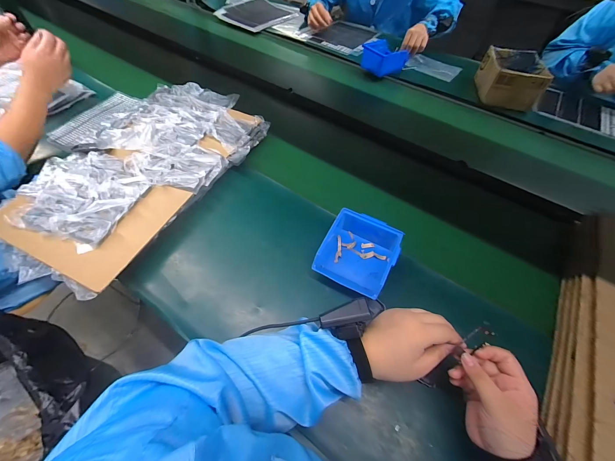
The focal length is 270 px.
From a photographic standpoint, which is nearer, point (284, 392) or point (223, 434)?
point (223, 434)

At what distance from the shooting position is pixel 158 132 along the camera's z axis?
614 millimetres

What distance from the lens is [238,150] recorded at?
628 millimetres

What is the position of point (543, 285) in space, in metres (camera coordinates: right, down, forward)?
(0.447, 0.104, 0.505)

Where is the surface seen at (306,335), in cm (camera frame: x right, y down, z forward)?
(-0.1, 13.8, 34.9)

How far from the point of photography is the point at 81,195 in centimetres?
52.0

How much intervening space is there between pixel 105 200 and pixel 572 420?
812 mm

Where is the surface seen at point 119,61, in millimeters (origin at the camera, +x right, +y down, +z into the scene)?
(-700, -630, 992)

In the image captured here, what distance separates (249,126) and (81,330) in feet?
3.71

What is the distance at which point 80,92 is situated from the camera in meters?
0.75

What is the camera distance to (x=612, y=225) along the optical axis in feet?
1.58

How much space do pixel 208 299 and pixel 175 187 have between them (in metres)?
0.25

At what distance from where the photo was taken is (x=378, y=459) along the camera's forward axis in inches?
14.13

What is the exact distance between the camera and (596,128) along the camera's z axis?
0.82 metres

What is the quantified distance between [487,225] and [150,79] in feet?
4.31

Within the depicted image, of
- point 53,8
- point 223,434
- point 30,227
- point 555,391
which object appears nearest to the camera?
point 223,434

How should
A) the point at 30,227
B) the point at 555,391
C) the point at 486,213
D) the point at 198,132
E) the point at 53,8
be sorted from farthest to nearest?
the point at 53,8 → the point at 486,213 → the point at 198,132 → the point at 30,227 → the point at 555,391

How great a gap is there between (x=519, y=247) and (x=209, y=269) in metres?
0.89

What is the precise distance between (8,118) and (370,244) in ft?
2.69

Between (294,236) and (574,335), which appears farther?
(294,236)

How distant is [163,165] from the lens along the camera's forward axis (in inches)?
22.30

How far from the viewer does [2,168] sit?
0.55 m

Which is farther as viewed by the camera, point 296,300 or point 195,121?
point 195,121
